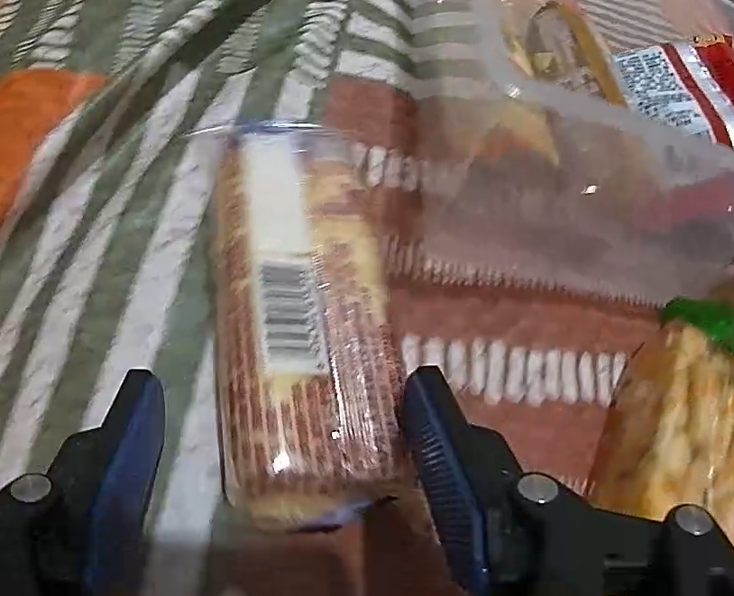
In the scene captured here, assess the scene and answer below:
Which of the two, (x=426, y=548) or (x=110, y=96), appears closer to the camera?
(x=426, y=548)

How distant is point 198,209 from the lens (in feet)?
0.51

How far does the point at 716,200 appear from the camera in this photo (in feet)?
0.42

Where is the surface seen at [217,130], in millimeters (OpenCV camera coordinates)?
(-48, -55, 171)

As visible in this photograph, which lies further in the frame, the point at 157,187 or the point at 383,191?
the point at 383,191

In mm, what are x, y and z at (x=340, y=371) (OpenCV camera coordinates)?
(-5, 14, 108)

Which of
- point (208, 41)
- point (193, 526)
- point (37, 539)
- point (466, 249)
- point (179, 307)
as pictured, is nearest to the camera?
point (37, 539)

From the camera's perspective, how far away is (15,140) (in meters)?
0.15

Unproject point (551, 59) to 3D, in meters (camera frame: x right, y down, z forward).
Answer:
(0.076, -0.092, 0.198)

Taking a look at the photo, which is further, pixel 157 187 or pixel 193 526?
pixel 157 187

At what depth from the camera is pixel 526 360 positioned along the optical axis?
0.517ft

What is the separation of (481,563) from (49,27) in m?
0.22

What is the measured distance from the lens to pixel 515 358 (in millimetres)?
157

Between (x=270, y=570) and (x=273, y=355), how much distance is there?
0.05 m

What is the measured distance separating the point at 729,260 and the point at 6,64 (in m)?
0.29

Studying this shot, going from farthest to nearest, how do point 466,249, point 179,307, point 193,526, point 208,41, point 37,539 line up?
1. point 208,41
2. point 466,249
3. point 179,307
4. point 193,526
5. point 37,539

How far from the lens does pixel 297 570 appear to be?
11.1cm

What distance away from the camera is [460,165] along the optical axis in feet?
0.46

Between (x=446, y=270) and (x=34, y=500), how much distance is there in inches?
5.15

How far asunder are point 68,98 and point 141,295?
0.268ft

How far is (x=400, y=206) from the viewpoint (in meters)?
0.18

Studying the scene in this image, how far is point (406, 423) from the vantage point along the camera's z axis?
109 millimetres

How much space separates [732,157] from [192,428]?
0.499 ft
